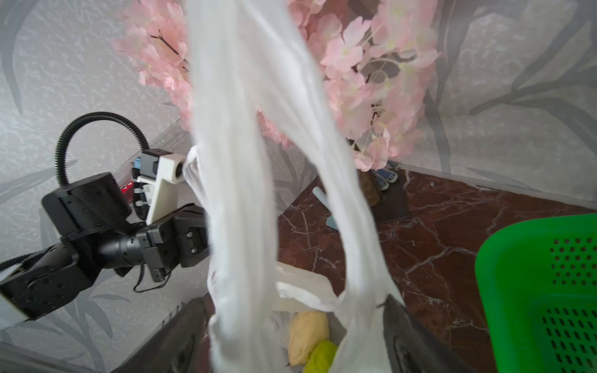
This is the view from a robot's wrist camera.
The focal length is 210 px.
[request] Determine how far the end effector tips are from the green basket near (535, 264). No need to be exact.
[reply] 32 centimetres
